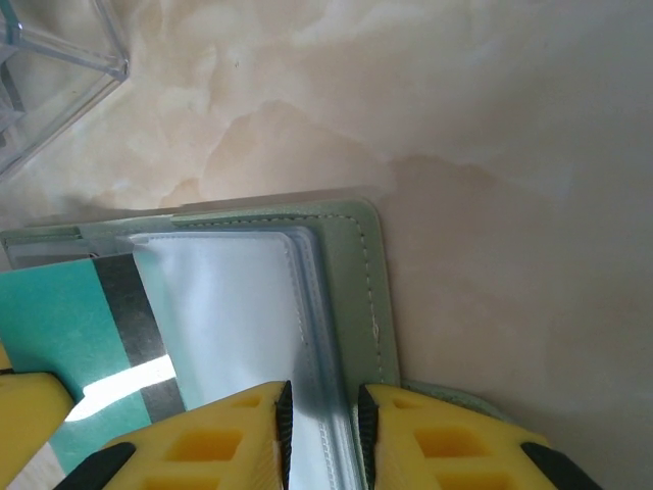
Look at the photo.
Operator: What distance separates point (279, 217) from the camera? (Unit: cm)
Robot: 8.8 centimeters
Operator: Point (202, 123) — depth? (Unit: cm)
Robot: 9.4 centimeters
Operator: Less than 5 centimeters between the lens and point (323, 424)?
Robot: No
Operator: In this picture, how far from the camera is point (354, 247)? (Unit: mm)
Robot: 81 millimeters
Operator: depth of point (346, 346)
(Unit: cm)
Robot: 8.7 centimeters
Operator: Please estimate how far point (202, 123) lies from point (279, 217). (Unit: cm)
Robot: 3.0 centimeters
